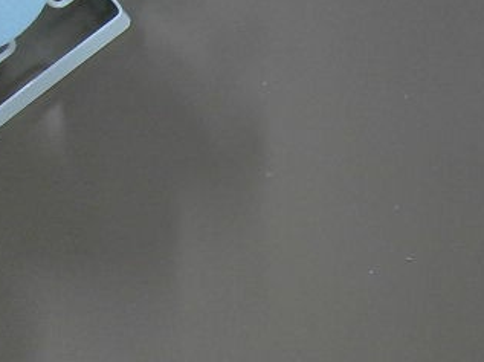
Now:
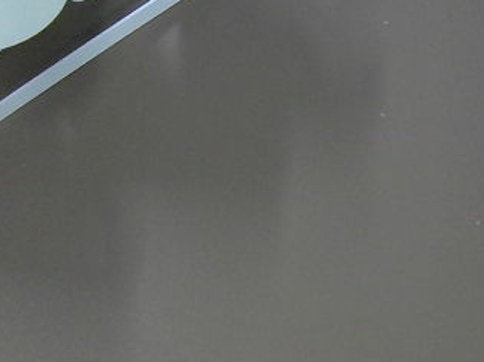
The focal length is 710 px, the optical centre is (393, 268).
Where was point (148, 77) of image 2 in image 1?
[34, 157]
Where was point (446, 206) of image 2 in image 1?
[339, 258]
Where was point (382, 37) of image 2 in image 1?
[262, 97]
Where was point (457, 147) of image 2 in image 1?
[345, 199]
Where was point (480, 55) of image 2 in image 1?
[360, 107]
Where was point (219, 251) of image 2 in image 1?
[117, 323]
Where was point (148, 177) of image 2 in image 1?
[42, 257]
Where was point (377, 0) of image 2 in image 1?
[255, 62]
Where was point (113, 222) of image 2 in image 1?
[10, 304]
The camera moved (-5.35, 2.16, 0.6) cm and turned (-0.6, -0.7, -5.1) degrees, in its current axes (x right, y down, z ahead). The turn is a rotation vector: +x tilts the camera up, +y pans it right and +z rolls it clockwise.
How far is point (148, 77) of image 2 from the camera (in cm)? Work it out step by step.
Same point in image 1: (34, 157)
Lens distortion: small
Corrected for the turn = (34, 157) rotated by (0.6, 0.7, 5.1) degrees = (56, 119)
Disparity in x = 56 − 148 = -92 px
Pixels from centre = 56 − 393 = -337 px
Depth = (focal length × move right − pixels from centre × move ahead) ÷ disparity = (710 × (-5.35) − (-337) × 0.6) ÷ (-92) = (-3798.5 − (-202.2)) ÷ (-92) = -3596.3 ÷ (-92) = 39.1 cm
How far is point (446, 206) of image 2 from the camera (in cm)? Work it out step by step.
Same point in image 1: (339, 258)
Lens distortion: small
Corrected for the turn = (339, 258) rotated by (0.6, 0.7, 5.1) degrees = (349, 246)
Disparity in x = 349 − 446 = -97 px
Pixels from centre = 349 − 393 = -44 px
Depth = (focal length × move right − pixels from centre × move ahead) ÷ disparity = (710 × (-5.35) − (-44) × 0.6) ÷ (-97) = (-3798.5 − (-26.4)) ÷ (-97) = -3772.1 ÷ (-97) = 38.9 cm
